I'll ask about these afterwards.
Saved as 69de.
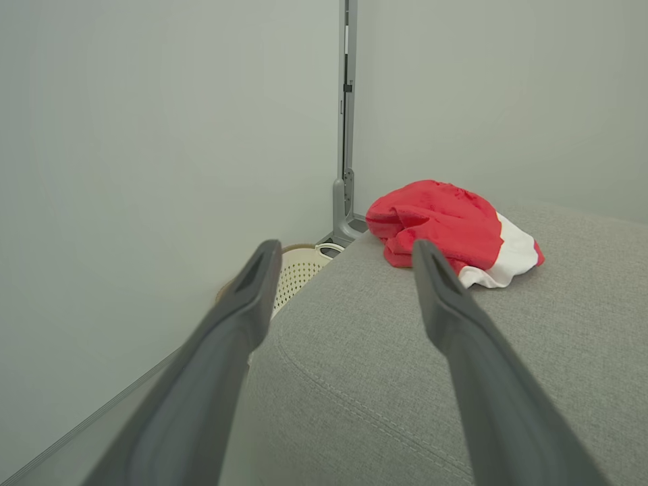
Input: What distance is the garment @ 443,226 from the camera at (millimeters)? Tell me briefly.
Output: Somewhere near 373 millimetres.
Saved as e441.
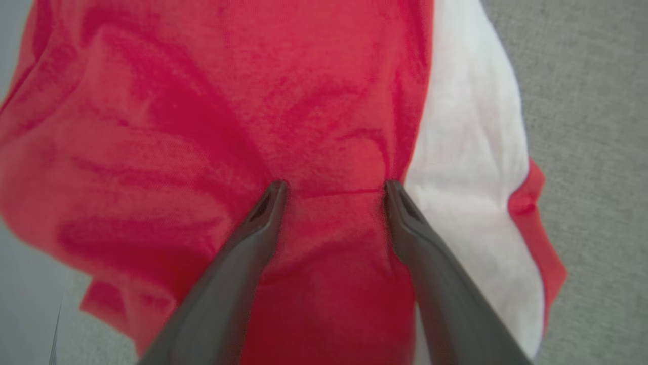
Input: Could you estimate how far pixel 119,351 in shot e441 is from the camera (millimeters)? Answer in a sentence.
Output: That's 115 millimetres.
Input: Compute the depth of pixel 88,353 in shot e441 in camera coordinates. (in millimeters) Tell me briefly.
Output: 118 millimetres.
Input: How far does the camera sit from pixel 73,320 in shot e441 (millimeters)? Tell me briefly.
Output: About 120 millimetres from the camera.
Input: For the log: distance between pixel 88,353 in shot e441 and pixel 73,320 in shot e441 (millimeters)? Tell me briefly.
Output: Close to 19 millimetres.
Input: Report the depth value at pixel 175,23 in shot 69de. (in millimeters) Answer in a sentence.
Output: I'd say 450 millimetres.
